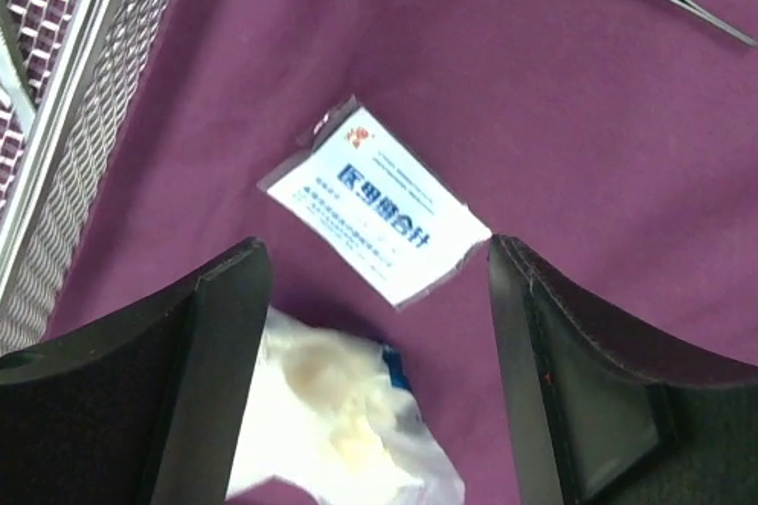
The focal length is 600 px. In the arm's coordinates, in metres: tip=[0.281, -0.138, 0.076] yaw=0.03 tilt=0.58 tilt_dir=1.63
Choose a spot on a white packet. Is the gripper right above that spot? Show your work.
White packet: at (359, 189)
Going straight down, the gripper lands at: (386, 185)
Gap right in the picture: about -0.009 m
Gap up in the picture: about -0.001 m
Picture right, in the arm's axes = (cos(yaw), sin(yaw)) = (cos(0.03), sin(0.03)) = (1.000, 0.030)
Picture up, in the arm's axes = (-sin(yaw), cos(yaw)) = (-0.030, 1.000)
Move = gap right * picture right + gap up * picture up = -0.009 * (1.000, 0.030) + (-0.001) * (-0.030, 1.000) = (-0.009, -0.001) m
New position = tip + move = (0.281, -0.138) + (-0.009, -0.001) = (0.272, -0.139) m
Distance to move = sqrt((-0.009)^2 + (-0.001)^2) = 0.009 m
Lined up (within 0.02 m)? 0.009 < 0.02, so yes
